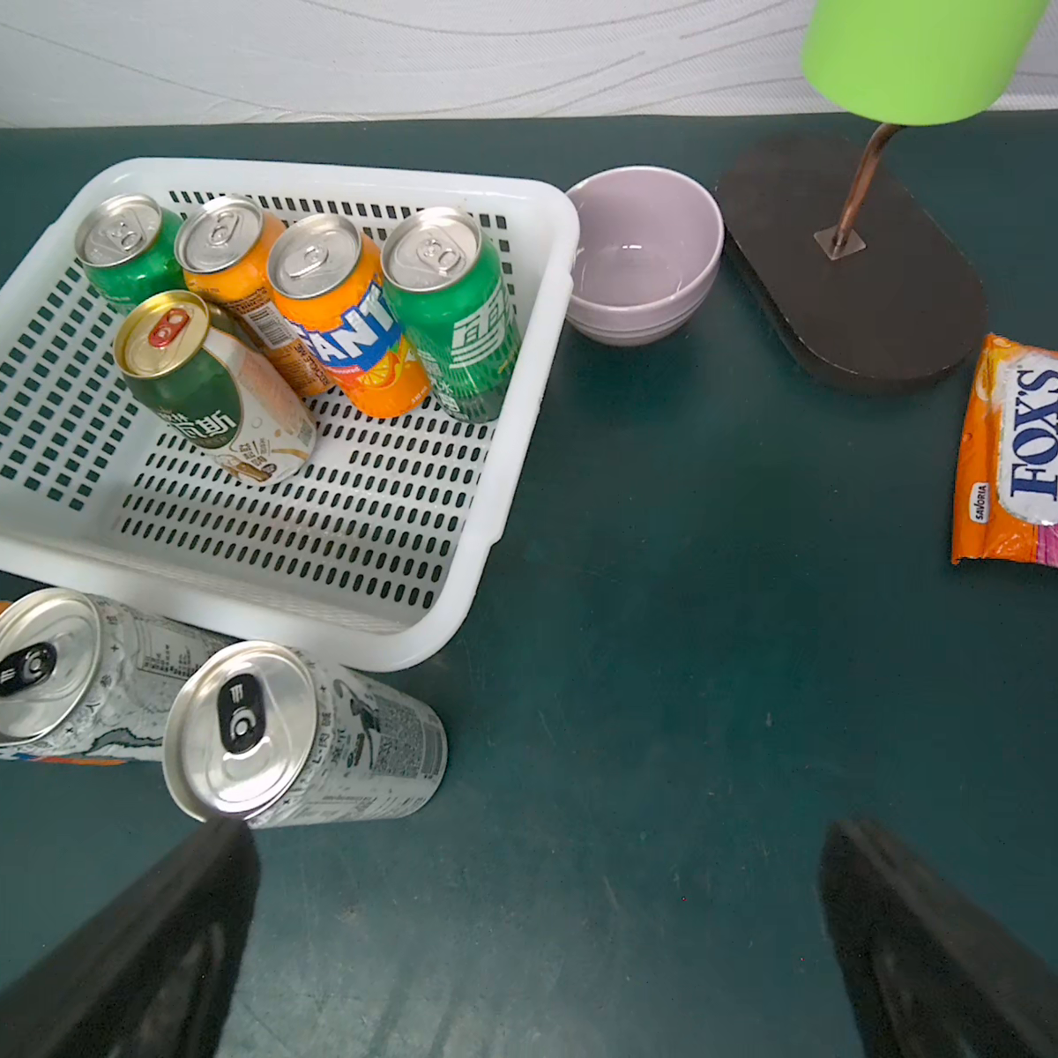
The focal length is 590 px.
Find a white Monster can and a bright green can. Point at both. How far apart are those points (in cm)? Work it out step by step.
White Monster can: at (300, 743), depth ~ 19.4 cm
Bright green can: at (447, 295), depth ~ 30.6 cm
Offset in the image plane ~ 17.9 cm
Depth offset = 30.6 - 19.4 = 11.2 cm
Distance = sqrt(offset in the image plane**2 + depth offset**2) = sqrt(17.9**2 + 11.2**2) = 21.1 cm
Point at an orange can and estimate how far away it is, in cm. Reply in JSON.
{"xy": [324, 258], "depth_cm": 32.2}
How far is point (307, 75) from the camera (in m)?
0.563
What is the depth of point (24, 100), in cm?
64.8
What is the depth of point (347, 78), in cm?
55.7
